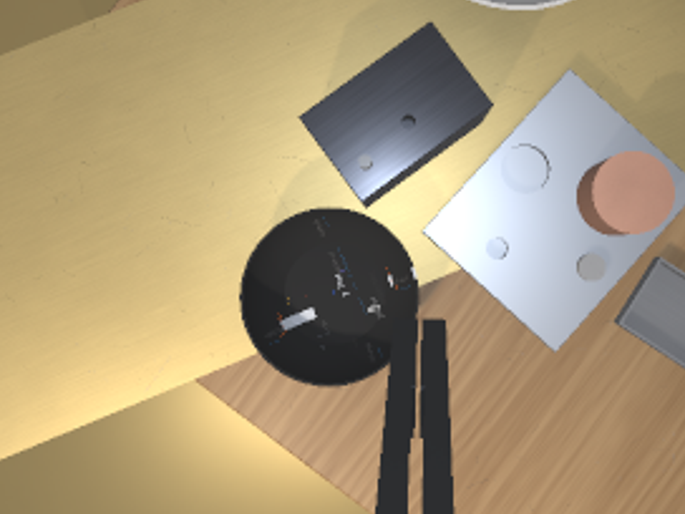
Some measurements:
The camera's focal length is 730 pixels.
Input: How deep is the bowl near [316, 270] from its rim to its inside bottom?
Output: 3.5cm
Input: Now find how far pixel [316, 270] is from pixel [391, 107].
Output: 12.2cm
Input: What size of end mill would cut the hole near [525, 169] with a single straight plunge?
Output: 3.3cm
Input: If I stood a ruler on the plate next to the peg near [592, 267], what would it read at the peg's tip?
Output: 0.6cm
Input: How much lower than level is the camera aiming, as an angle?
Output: 86°
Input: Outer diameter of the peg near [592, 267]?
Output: 1.8cm
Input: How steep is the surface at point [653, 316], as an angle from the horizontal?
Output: 0°
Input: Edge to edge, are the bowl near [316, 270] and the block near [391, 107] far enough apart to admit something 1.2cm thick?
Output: no
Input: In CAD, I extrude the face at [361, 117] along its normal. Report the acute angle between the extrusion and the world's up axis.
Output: 0°
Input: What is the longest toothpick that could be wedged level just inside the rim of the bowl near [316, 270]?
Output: 10.5cm
